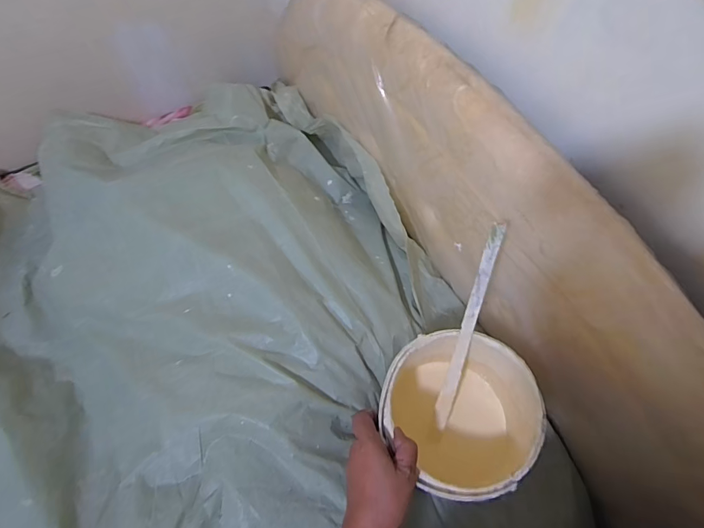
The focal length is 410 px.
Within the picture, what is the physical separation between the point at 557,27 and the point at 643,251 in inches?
9.93

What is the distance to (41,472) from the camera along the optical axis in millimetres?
488

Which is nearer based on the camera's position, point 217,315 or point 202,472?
point 202,472

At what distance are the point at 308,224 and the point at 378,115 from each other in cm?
21.7

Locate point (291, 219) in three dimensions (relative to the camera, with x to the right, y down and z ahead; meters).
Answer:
(-0.101, -0.075, 0.693)

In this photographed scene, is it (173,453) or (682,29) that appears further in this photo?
(173,453)

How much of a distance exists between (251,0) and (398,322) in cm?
84.6

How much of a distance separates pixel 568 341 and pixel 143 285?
0.61m

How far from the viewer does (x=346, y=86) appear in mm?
757

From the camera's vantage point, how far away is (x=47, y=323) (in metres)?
0.70

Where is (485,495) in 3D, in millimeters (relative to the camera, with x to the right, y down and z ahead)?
(140, 242, 432)

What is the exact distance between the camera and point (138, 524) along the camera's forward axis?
1.516 feet

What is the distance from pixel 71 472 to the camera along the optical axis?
49.9cm

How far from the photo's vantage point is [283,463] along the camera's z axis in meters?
0.50

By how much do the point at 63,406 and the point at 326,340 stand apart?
373 millimetres

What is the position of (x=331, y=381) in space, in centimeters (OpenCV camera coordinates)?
(-2.9, 16.3, 57.3)

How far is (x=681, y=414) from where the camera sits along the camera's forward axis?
399 millimetres

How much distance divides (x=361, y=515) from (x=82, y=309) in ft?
1.84

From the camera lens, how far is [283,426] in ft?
1.69

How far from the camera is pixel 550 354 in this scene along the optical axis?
21.78 inches

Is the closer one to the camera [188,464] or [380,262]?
[188,464]

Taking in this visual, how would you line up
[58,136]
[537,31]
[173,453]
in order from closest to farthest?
1. [537,31]
2. [173,453]
3. [58,136]

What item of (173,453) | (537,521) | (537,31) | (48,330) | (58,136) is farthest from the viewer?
(58,136)
